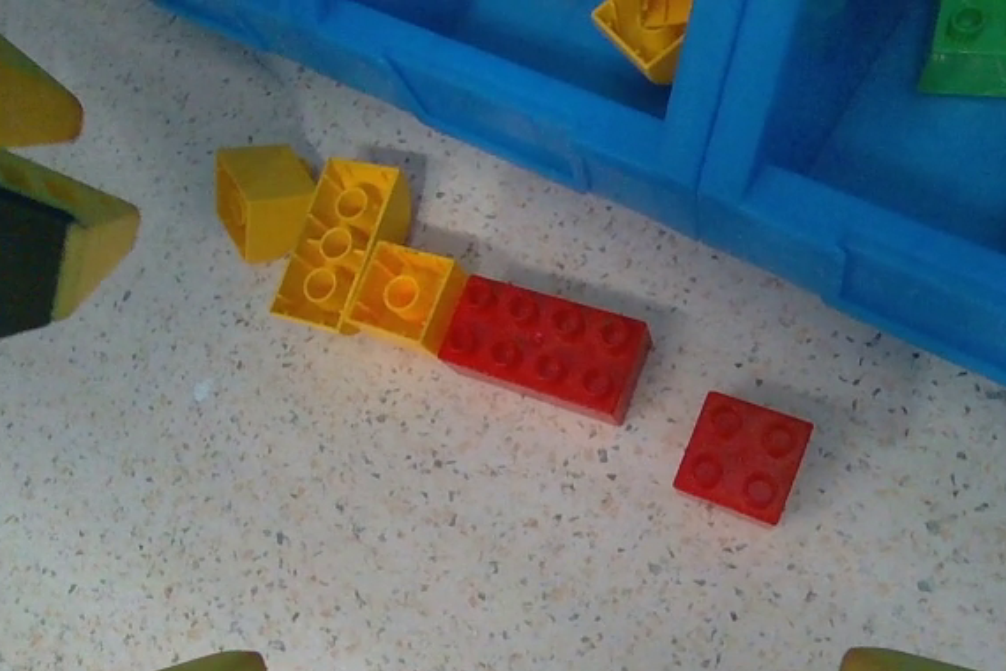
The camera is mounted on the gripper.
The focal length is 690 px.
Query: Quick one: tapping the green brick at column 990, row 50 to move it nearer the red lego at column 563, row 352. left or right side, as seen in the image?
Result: right
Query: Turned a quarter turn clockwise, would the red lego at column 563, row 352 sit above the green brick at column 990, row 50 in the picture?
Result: yes
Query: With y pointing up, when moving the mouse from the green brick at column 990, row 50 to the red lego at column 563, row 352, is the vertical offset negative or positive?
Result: negative
